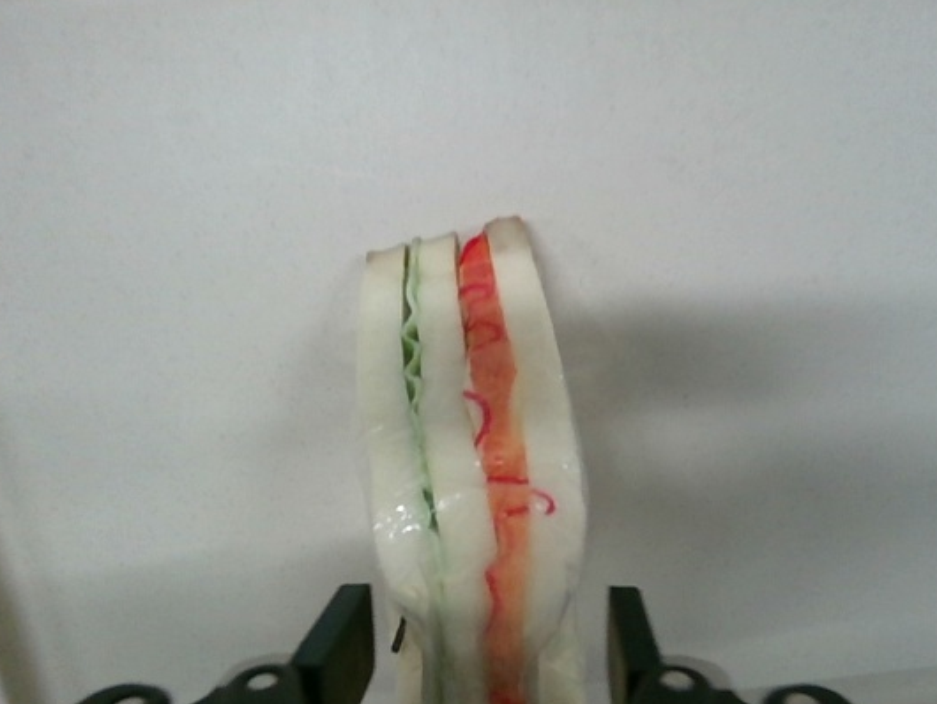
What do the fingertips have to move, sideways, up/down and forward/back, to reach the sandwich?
left 0.2 cm / up 3.5 cm / back 1.3 cm
